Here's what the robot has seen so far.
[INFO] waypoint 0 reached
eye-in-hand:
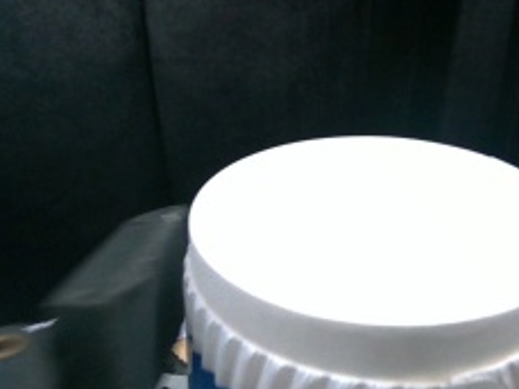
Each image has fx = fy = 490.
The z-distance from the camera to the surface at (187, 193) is 1.3 m.
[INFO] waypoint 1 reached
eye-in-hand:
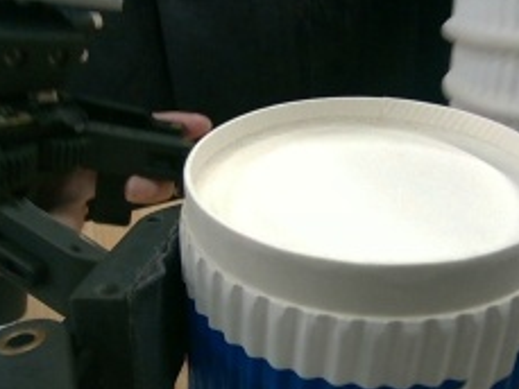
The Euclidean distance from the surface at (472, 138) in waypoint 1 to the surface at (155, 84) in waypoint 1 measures 1.2 m.
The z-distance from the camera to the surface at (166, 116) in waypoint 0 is 1.2 m.
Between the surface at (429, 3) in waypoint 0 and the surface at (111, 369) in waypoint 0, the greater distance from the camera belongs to the surface at (429, 3) in waypoint 0.
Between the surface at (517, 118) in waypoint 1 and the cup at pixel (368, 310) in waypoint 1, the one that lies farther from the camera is the surface at (517, 118) in waypoint 1.
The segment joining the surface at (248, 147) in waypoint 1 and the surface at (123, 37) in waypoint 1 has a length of 1.2 m.
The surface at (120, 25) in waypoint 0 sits 1.1 m from the camera.
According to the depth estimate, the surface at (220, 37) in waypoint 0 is 1.2 m from the camera.
